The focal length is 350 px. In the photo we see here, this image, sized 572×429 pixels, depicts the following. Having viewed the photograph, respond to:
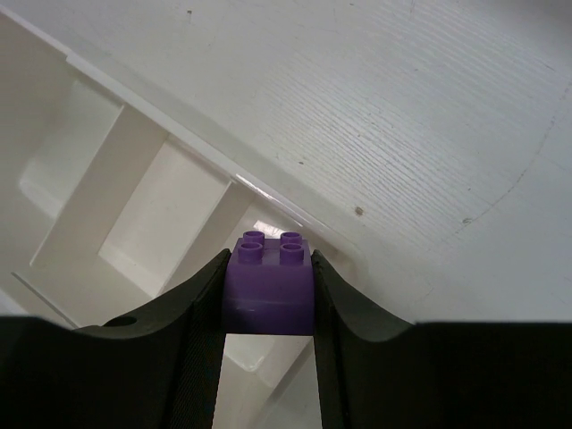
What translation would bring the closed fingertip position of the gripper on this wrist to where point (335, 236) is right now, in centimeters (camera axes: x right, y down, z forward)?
(3.0, -0.9, 1.8)

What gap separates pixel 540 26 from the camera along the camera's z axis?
0.234m

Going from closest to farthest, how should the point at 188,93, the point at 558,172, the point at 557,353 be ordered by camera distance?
the point at 557,353, the point at 558,172, the point at 188,93

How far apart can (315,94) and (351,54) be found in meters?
0.038

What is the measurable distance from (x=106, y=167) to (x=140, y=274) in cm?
9.2

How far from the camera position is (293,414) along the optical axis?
26.6 centimetres

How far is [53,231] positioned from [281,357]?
0.182 meters

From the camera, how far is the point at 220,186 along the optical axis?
0.269 m

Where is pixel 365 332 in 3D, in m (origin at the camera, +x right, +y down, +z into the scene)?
(0.016, 0.022, 0.069)

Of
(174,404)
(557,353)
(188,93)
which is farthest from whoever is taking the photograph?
(188,93)

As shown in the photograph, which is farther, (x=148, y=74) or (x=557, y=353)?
(x=148, y=74)

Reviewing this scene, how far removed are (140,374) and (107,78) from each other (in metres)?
0.182

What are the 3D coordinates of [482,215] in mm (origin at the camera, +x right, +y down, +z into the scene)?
(136, -3, 241)

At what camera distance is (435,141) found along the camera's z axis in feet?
0.808

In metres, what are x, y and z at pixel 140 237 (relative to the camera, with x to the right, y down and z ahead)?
(-0.118, 0.014, 0.282)

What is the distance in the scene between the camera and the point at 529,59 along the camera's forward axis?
0.235m

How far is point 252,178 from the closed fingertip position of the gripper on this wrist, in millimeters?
46

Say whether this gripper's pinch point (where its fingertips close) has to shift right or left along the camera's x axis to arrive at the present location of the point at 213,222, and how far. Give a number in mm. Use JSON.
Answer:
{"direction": "left", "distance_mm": 40}

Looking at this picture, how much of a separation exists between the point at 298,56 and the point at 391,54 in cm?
6.9

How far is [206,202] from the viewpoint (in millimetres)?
271

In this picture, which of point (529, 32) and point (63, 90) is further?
point (63, 90)

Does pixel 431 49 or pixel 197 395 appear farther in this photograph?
pixel 431 49

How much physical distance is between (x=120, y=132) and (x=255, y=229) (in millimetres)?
114

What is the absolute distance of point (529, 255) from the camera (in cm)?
23.6

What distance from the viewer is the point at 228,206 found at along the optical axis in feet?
0.749

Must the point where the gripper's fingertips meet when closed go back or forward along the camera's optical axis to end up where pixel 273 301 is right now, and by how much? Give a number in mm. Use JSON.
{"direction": "back", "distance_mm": 32}

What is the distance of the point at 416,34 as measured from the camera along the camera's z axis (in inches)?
9.76
